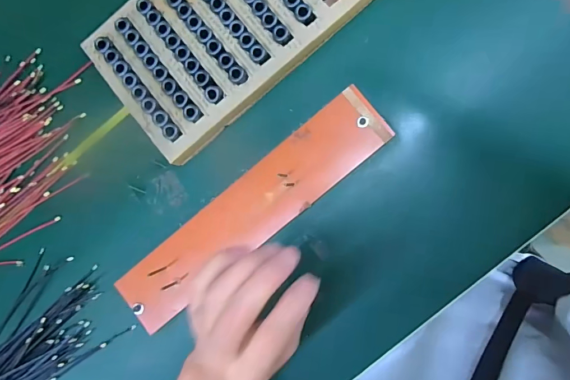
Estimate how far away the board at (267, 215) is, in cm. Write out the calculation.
Edges: (133, 310), (375, 109)
Real size ~ 34.0 cm
Size in the image = sqrt((375 - 133)**2 + (310 - 109)**2) = 315 px
Focal length ~ 370 px
Distance = focal length * real size / size in the image = 370 * 34.0 / 315 = 39.9 cm
